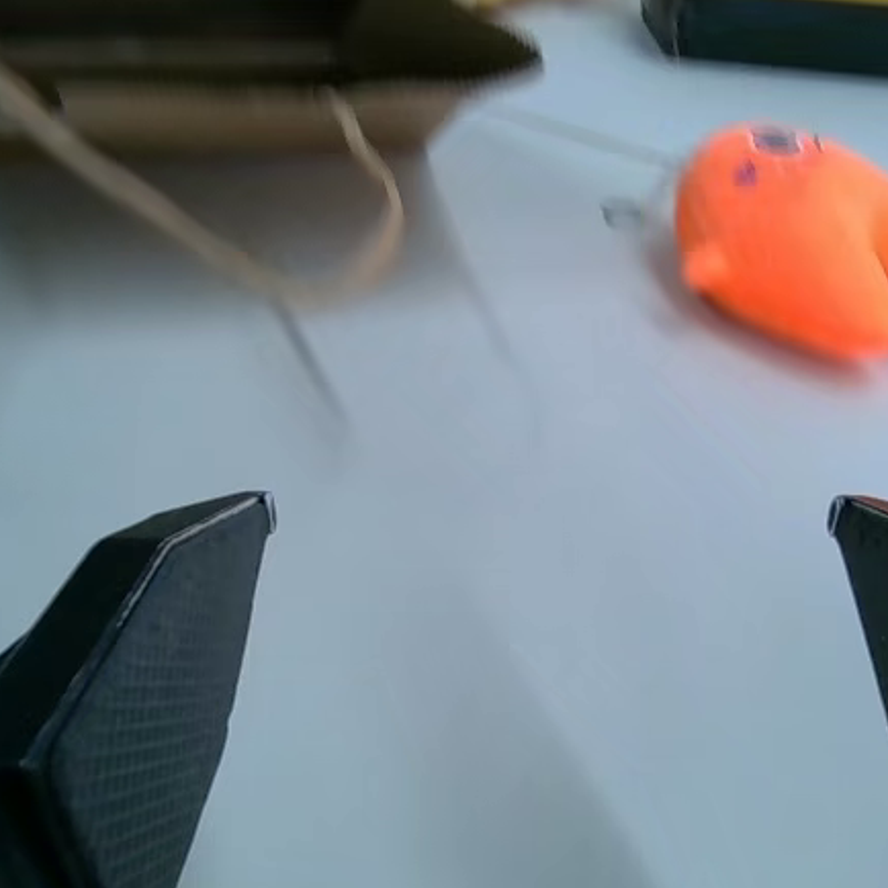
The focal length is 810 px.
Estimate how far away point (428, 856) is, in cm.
13.0
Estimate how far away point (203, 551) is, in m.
0.079
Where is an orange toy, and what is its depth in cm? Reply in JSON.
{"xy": [807, 244], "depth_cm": 24.1}
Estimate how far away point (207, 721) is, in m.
0.079
